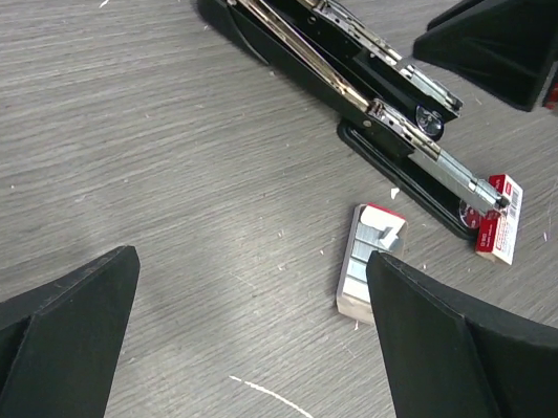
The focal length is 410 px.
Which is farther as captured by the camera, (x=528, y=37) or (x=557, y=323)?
(x=557, y=323)

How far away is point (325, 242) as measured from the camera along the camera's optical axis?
29.0 cm

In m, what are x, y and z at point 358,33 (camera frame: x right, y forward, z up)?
(0.056, 0.293, 0.125)

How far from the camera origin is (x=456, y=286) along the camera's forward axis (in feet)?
1.117

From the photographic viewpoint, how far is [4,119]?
0.210 metres

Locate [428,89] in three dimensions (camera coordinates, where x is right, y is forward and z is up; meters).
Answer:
(0.112, 0.313, 0.089)

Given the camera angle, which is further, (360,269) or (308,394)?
(360,269)

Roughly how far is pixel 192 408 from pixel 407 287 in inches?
6.86

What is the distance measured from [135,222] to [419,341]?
6.96 inches

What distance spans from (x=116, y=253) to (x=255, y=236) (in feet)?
0.461

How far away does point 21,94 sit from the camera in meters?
0.216

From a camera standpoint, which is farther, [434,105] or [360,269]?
[434,105]

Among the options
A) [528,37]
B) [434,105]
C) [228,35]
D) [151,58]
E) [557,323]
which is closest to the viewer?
[528,37]

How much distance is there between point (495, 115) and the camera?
1.297ft

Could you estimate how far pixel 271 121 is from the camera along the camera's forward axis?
28.5 centimetres

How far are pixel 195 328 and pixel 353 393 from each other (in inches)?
4.80

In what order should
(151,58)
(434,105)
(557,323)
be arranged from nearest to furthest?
1. (151,58)
2. (434,105)
3. (557,323)

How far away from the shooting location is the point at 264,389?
25.4 cm

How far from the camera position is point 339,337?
0.929ft

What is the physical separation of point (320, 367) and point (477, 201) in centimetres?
17.4

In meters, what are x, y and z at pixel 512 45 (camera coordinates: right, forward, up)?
(0.123, 0.222, 0.086)

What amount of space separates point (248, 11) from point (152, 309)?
0.191 m

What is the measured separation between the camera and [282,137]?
0.940 feet
